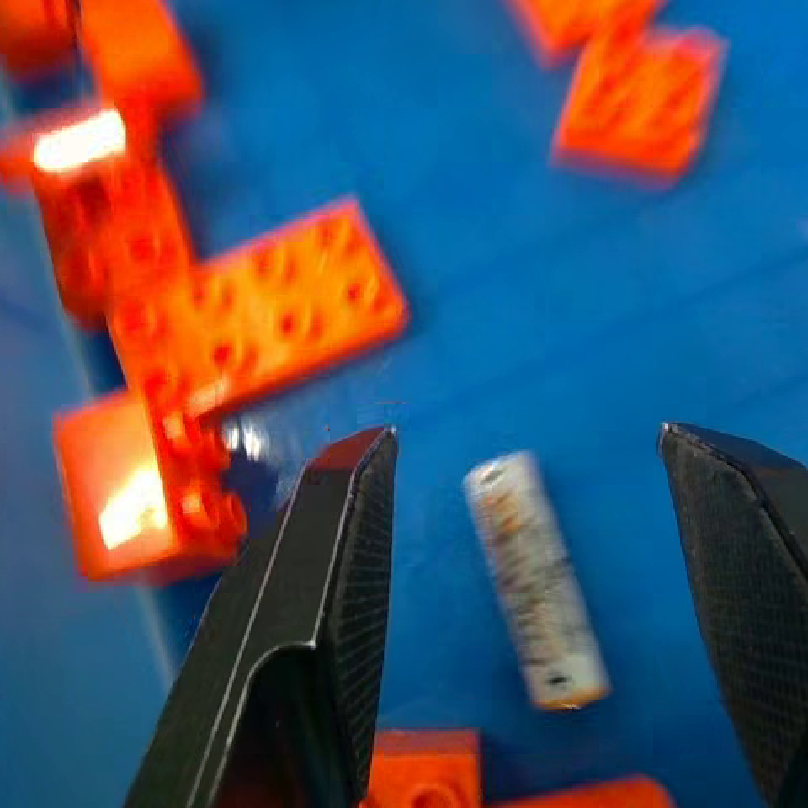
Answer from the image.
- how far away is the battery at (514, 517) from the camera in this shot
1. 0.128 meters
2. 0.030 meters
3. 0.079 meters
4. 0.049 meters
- 1
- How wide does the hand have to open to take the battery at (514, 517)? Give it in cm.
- 1.5 centimeters.
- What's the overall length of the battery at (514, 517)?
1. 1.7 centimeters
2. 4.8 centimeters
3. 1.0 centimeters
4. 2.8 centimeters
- 2
